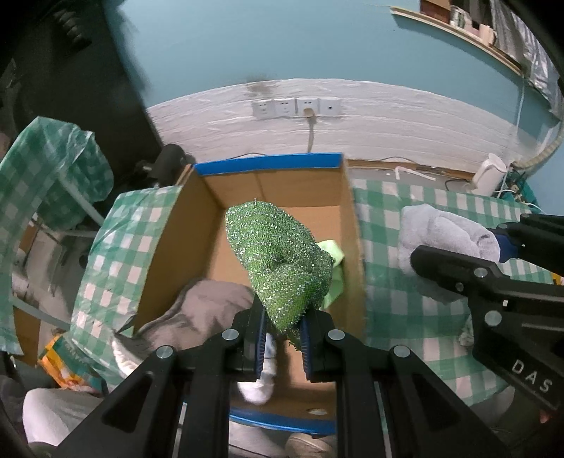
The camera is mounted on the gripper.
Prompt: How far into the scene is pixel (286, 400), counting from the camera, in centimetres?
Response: Looks like 20.3 cm.

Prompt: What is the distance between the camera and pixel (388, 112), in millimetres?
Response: It's 660 mm away.

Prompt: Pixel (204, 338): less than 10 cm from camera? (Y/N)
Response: N

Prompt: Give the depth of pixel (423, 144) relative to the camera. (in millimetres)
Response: Close to 742 mm.

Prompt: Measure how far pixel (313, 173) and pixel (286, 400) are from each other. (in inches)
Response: Close to 11.7 in.

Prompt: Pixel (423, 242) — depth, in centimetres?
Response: It's about 10.1 cm away.

